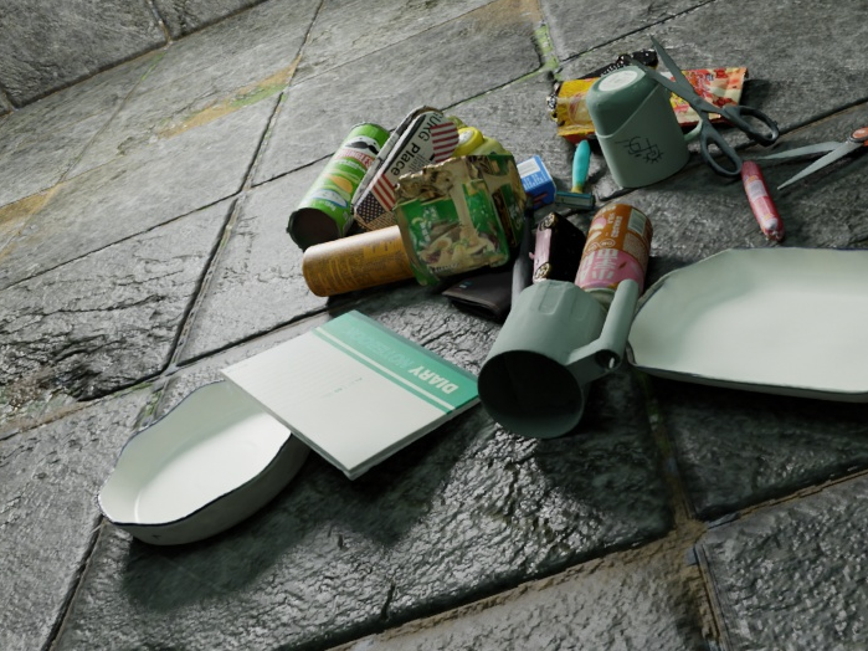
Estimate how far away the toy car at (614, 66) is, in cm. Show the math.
Opposite edges: (549, 116), (653, 50)
True size across the view ≈ 15.4 cm
Size in pixels = √((653 - 549)² + (116 - 50)²) = 123 px
Focal length ≈ 1140 px
Distance = focal length × true size / size in pixels = 1140 × 15.4 / 123 = 142.7 cm
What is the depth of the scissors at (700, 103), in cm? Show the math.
Opposite edges: (652, 48), (779, 135)
True size across the view ≈ 15.4 cm
Size in pixels = √((779 - 652)² + (135 - 48)²) = 154 px
Distance = focal length × true size / size in pixels = 1140 × 15.4 / 154 = 114.0 cm
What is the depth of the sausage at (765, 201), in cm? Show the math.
Opposite edges: (744, 161), (778, 242)
True size across the view ≈ 8.0 cm
Size in pixels = √((778 - 744)² + (242 - 161)²) = 88 px
Distance = focal length × true size / size in pixels = 1140 × 8.0 / 88 = 103.6 cm
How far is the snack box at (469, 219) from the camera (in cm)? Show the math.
Opposite edges: (400, 234), (527, 198)
True size across the view ≈ 13.4 cm
Size in pixels = √((527 - 400)² + (234 - 198)²) = 132 px
Distance = focal length × true size / size in pixels = 1140 × 13.4 / 132 = 115.7 cm
